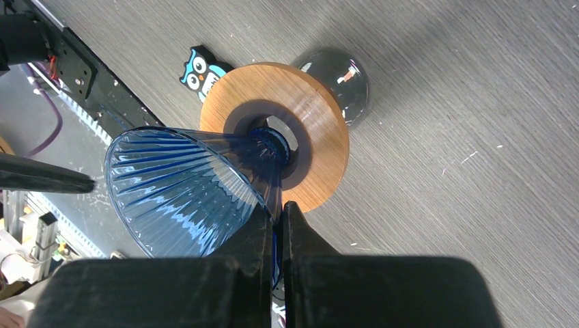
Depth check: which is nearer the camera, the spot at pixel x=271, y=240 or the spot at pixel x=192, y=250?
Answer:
The spot at pixel x=271, y=240.
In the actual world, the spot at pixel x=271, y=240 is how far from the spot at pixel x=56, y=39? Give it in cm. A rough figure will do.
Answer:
50 centimetres.
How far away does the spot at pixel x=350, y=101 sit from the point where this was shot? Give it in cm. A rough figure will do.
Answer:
29 centimetres.
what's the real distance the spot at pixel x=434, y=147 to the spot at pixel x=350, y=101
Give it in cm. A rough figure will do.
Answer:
9 centimetres.
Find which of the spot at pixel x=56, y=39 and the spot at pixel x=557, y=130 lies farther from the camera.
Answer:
The spot at pixel x=56, y=39.
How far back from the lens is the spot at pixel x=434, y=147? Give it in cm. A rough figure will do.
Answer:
28 centimetres.
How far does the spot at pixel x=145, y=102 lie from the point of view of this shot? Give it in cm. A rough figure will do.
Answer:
42 centimetres.
